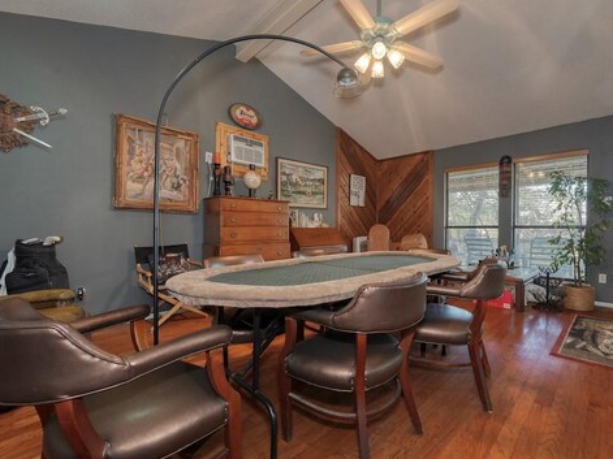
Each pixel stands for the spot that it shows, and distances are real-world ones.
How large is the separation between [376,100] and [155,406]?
475 centimetres

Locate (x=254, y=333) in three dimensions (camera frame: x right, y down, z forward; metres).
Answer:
(-0.23, 0.49, 1.47)

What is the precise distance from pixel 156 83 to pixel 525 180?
16.9 ft

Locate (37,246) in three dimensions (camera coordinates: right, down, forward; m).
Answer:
(-2.23, 0.15, 2.85)

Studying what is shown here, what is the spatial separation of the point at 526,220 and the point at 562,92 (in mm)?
1783

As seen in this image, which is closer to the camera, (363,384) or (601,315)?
(363,384)

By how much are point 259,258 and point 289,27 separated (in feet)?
9.54

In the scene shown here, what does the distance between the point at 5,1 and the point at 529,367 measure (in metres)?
5.03

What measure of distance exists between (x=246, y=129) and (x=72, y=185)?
208cm

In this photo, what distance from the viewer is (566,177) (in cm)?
375

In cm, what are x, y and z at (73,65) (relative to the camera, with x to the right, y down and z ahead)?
(-219, -157, 321)

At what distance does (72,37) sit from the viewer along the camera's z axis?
3.20 m

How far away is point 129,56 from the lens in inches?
138

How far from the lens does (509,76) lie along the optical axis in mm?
3489

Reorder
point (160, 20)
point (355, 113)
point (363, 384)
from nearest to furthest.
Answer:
point (363, 384) → point (160, 20) → point (355, 113)

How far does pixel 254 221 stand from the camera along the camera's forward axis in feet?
12.9

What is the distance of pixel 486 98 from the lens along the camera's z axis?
3.91 metres

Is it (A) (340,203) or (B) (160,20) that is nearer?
(B) (160,20)

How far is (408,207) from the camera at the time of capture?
18.7 ft

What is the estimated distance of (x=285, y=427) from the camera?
147 centimetres

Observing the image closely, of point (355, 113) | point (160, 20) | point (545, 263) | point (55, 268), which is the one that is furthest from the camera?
point (355, 113)

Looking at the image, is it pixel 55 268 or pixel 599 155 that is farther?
pixel 599 155

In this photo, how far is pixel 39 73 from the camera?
3.05 m
